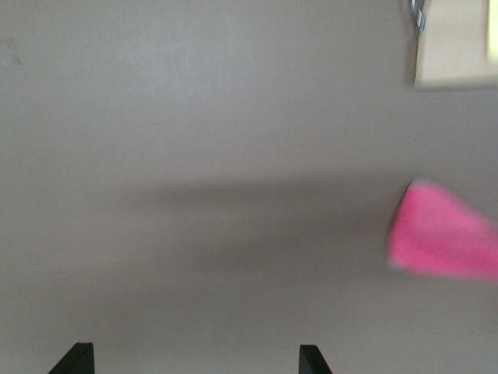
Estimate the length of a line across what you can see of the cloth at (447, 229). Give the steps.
Actual size ~ 12.4 cm
Edges: (444, 275), (451, 194)
Size in pixels = sqrt((451 - 444)**2 + (275 - 194)**2) = 81 px
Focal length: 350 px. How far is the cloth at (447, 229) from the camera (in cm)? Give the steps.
Distance from the camera = focal length * actual size / size in pixels = 350 * 12.4 / 81 = 53.6 cm
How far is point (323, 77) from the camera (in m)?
0.438
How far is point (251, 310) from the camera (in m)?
0.529
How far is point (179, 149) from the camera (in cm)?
45.9
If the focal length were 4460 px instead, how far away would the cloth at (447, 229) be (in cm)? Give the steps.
Distance from the camera = focal length * actual size / size in pixels = 4460 * 12.4 / 81 = 682.8 cm
